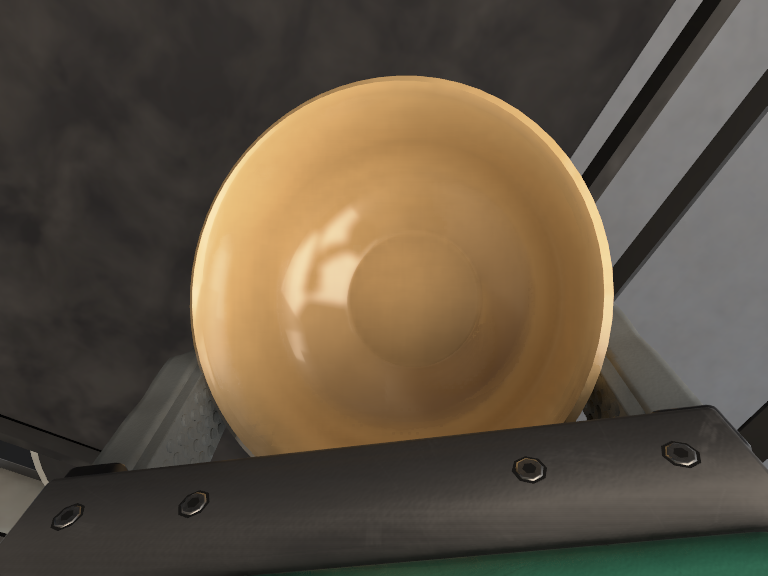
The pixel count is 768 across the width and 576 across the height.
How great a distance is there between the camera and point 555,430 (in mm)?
73

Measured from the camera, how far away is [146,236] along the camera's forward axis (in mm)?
302

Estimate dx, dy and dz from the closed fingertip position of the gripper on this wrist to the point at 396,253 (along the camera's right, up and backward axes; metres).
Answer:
(0.003, 0.018, 0.010)

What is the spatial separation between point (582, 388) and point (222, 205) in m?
0.102

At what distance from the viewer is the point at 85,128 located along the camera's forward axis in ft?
0.901

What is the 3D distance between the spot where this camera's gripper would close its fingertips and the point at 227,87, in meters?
0.179

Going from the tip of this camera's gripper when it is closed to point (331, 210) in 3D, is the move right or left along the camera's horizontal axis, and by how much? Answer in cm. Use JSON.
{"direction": "left", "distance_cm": 1.8}

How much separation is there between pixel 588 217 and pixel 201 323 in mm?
102

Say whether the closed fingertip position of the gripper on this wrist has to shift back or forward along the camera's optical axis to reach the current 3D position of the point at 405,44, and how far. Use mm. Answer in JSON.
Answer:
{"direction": "forward", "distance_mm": 89}

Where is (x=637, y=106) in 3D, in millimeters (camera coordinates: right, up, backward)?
(140, 100, -261)

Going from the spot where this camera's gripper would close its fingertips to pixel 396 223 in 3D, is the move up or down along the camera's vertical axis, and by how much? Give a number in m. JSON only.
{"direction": "up", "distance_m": 0.028}

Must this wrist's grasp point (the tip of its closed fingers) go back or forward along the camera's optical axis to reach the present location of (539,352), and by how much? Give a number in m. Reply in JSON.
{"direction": "back", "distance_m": 0.038}

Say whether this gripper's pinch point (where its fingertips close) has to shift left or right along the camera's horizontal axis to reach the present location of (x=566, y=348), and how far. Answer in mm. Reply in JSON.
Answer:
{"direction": "right", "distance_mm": 41}

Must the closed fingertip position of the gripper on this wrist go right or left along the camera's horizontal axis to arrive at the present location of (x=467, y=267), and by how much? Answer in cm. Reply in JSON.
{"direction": "right", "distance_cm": 2.4}

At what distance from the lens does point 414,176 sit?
0.146 m

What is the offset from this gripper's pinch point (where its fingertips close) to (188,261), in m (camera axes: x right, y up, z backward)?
(-0.129, 0.024, -0.144)

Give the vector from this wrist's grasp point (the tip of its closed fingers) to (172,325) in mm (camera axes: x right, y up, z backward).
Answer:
(-148, -19, -165)

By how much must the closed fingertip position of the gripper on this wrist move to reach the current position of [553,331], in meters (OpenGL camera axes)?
(0.043, -0.004, 0.041)

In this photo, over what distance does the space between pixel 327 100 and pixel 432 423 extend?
94mm

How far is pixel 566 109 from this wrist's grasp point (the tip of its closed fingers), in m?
0.179
